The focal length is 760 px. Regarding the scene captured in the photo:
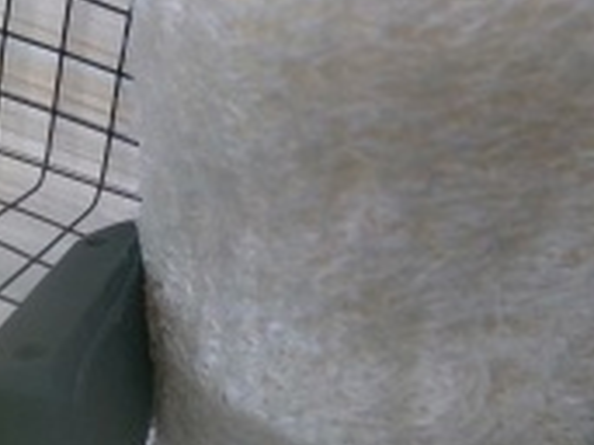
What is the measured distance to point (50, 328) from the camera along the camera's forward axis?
7.3cm

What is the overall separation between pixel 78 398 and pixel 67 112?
105 mm

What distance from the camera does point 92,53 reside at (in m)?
0.156

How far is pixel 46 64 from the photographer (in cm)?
15.9

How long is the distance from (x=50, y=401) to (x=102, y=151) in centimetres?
10.3

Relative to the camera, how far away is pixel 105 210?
0.548 feet

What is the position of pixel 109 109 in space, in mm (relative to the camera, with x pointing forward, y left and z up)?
(159, 39, 23)

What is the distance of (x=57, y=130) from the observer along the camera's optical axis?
164 millimetres

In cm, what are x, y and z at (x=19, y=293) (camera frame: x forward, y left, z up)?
(18.0, 6.5, -1.7)

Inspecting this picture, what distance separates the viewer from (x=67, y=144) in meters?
0.164

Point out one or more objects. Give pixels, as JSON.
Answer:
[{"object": "sponge", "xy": [432, 238]}]

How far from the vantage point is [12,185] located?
0.171 metres

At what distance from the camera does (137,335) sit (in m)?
0.084
